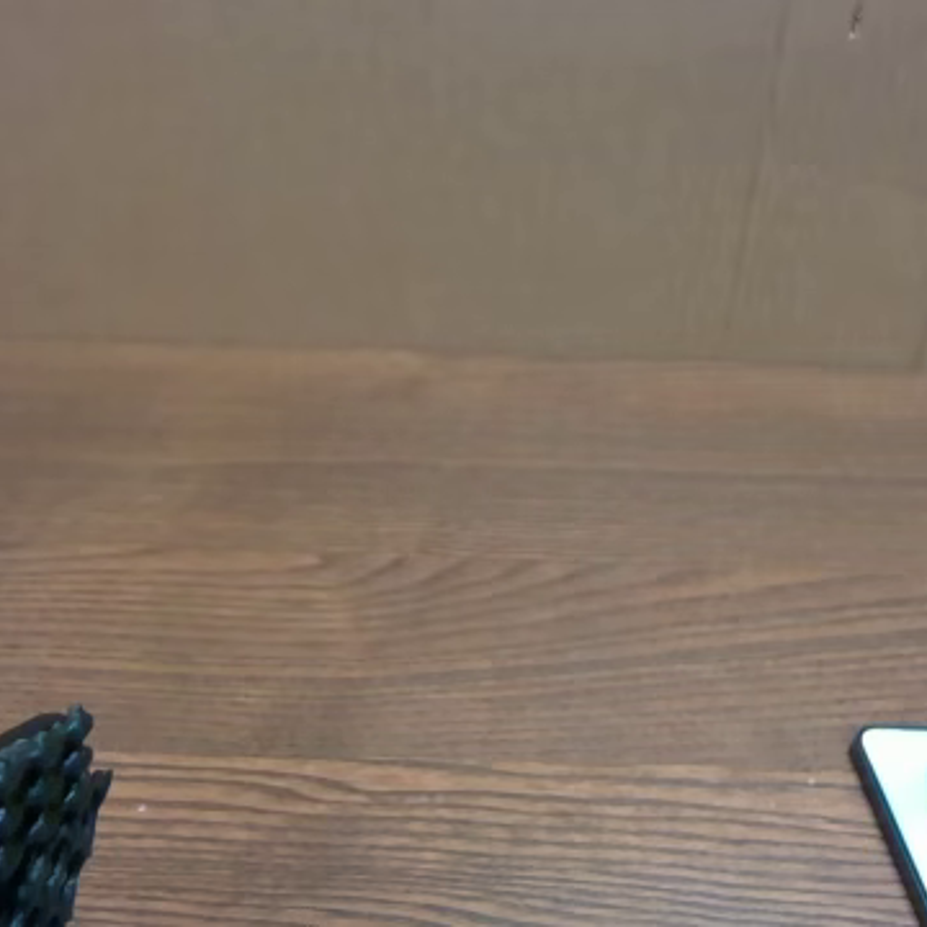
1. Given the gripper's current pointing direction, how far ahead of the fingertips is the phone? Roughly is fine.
around 6 inches
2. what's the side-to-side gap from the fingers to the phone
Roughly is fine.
right by 6 inches
